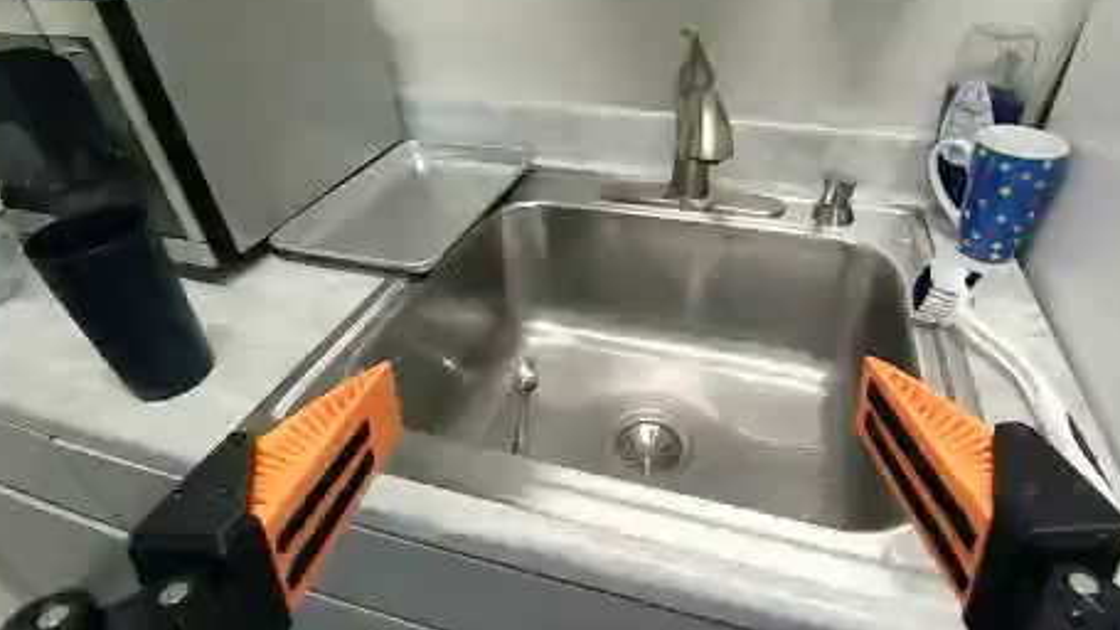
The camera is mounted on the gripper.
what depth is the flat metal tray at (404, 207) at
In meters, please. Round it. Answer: 0.81 meters
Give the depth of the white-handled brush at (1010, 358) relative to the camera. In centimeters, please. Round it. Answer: 54 centimeters
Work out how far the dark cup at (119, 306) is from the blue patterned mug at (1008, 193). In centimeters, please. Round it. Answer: 84 centimeters
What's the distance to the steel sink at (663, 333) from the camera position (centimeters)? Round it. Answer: 84 centimeters
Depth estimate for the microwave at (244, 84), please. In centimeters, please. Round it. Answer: 66 centimeters
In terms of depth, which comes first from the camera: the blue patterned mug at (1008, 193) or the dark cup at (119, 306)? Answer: The dark cup
